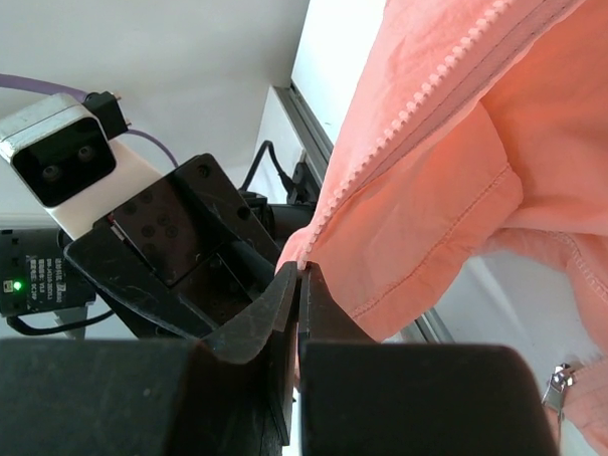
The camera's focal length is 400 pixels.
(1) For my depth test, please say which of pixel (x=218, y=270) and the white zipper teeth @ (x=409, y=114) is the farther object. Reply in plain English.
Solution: Of the two, pixel (x=218, y=270) and the white zipper teeth @ (x=409, y=114), the farther is pixel (x=218, y=270).
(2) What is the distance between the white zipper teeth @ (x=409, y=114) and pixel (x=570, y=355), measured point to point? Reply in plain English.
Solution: The distance separating the white zipper teeth @ (x=409, y=114) and pixel (x=570, y=355) is roughly 0.16 m.
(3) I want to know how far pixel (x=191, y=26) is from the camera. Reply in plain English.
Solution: Pixel (x=191, y=26) sits 0.55 m from the camera.
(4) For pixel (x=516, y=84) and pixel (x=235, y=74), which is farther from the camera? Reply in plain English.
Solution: In this photo, of pixel (x=516, y=84) and pixel (x=235, y=74), the more distant one is pixel (x=235, y=74).
